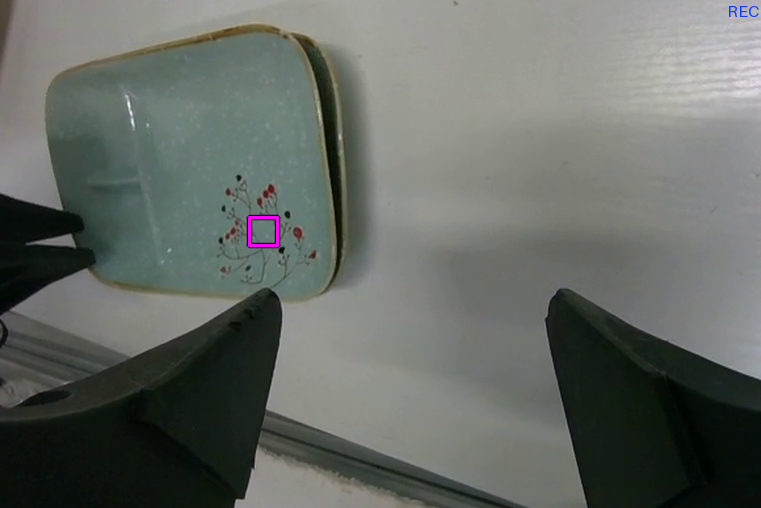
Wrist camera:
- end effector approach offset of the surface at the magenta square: 9.8 cm
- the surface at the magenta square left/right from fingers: left by 8.1 cm
